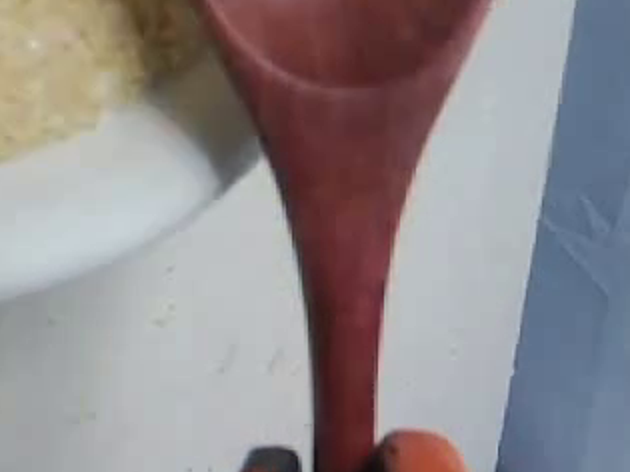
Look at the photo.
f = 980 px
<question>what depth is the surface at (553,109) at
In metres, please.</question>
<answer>0.403 m</answer>
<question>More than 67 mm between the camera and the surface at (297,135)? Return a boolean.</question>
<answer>true</answer>
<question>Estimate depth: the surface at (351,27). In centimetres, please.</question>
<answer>10.0 cm</answer>
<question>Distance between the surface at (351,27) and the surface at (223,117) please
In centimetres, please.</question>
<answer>3.1 cm</answer>
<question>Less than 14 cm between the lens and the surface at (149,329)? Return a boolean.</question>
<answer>false</answer>
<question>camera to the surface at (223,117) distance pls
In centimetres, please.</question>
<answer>12.6 cm</answer>
